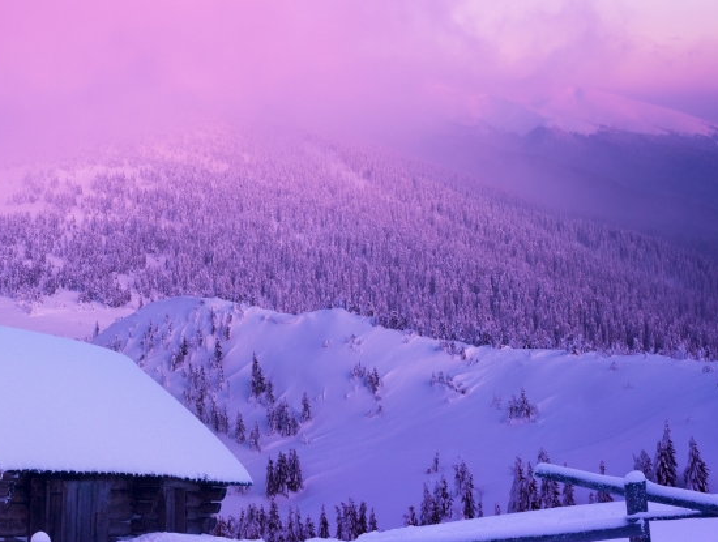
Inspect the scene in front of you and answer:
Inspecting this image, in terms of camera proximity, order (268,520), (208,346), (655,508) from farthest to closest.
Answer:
1. (208,346)
2. (268,520)
3. (655,508)

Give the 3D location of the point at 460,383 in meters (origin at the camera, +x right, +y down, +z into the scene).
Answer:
(4.74, 5.43, 44.44)

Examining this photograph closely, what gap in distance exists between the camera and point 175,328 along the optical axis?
57653 millimetres

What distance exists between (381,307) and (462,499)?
47257 millimetres

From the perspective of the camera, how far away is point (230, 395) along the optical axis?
49335mm

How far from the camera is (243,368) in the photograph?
51660 mm

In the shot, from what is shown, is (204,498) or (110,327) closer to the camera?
(204,498)

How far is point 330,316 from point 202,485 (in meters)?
31.6

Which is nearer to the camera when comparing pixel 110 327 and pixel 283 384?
pixel 283 384

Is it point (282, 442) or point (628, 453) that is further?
point (282, 442)

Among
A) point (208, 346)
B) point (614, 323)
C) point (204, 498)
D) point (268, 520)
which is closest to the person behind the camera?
point (204, 498)

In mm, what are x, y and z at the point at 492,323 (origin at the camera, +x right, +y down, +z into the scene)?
(10849, 4368, 76918)

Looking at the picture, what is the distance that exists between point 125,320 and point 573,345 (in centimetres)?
3057

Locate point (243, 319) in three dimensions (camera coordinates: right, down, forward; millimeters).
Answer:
(-7414, 3131, 56832)

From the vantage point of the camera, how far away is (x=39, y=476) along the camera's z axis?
58.4 ft

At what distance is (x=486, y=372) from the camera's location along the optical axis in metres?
45.4

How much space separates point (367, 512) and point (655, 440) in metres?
11.1

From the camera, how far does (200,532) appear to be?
22446 millimetres

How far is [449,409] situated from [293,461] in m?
7.84

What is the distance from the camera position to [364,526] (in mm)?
30511

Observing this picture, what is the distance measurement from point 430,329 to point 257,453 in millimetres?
20000

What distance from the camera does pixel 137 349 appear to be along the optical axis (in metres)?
56.5

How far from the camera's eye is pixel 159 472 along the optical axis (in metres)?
19.7
